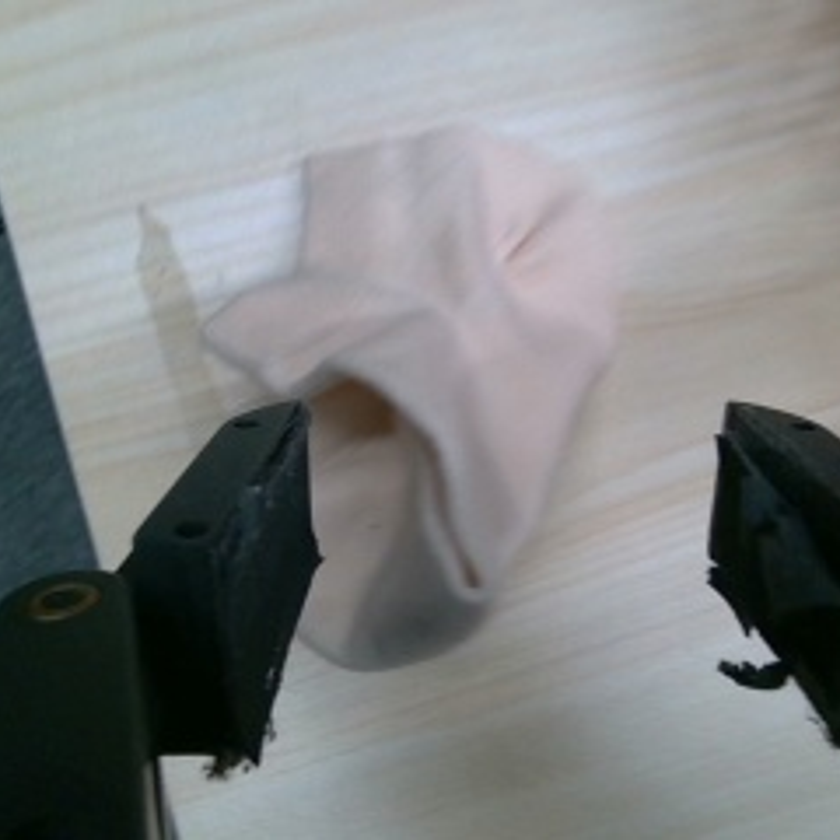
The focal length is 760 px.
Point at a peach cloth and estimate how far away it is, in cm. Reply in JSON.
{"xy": [432, 330], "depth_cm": 15.4}
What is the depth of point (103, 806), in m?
0.049
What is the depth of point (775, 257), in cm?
17.5
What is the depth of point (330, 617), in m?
0.157
